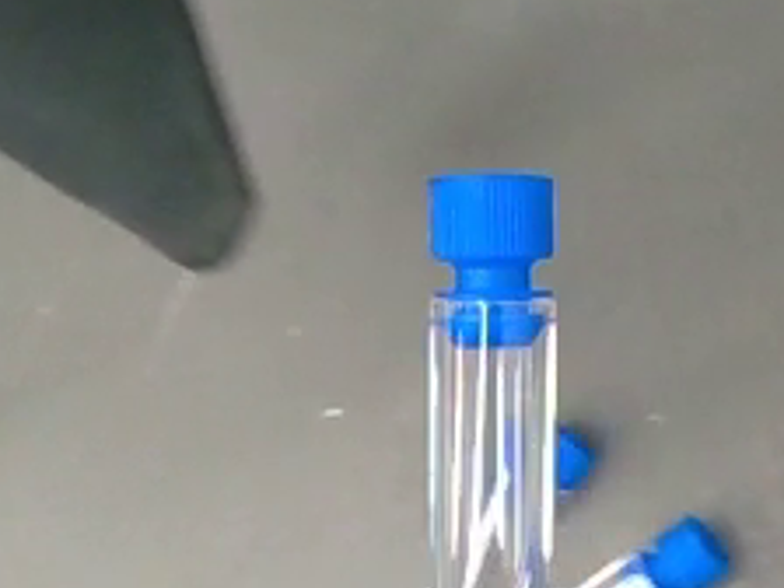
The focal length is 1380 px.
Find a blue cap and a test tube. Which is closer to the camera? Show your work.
Blue cap: at (684, 561), depth: about 24.6 cm
Test tube: at (488, 218), depth: about 13.4 cm
Compare the depths: 13.4 < 24.6
Closer: test tube
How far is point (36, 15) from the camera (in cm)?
19.7
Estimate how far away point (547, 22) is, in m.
0.283
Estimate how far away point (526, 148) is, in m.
0.281
